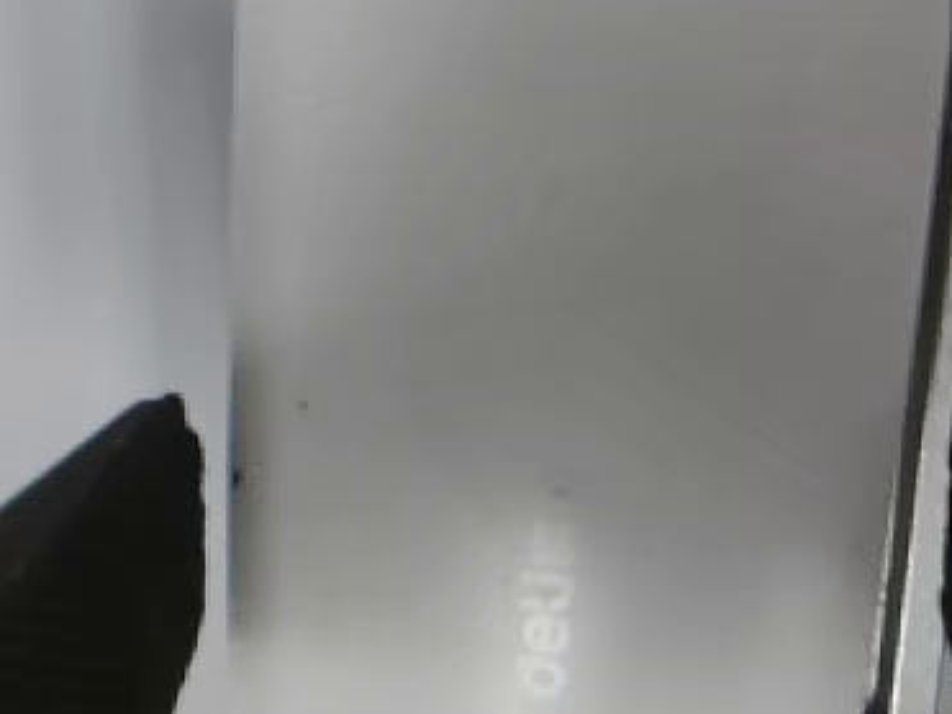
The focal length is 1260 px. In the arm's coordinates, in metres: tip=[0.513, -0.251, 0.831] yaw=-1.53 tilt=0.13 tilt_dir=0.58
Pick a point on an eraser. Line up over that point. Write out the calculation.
Eraser: pixel (576, 232)
Going straight down, the gripper lands at: (568, 474)
Offset right in the picture ≈ 0.001 m
Offset up in the picture ≈ 0.024 m
Picture right, in the arm's axes = (cos(yaw), sin(yaw)) = (cos(-1.53), sin(-1.53)) = (0.041, -0.999)
Picture up, in the arm's axes = (-sin(yaw), cos(yaw)) = (0.999, 0.041)
Move = offset right · picture right + offset up · picture up = 0.001 · (0.041, -0.999) + 0.024 · (0.999, 0.041) = (0.024, 0.000) m
Target = tip + move = (0.513, -0.251) + (0.024, 0.000) = (0.537, -0.251) m
Length of the move = √(0.024² + 0.000²) = 0.024 m
Lined up before the move (within 0.02 m)? 0.024 ≥ 0.02, so no
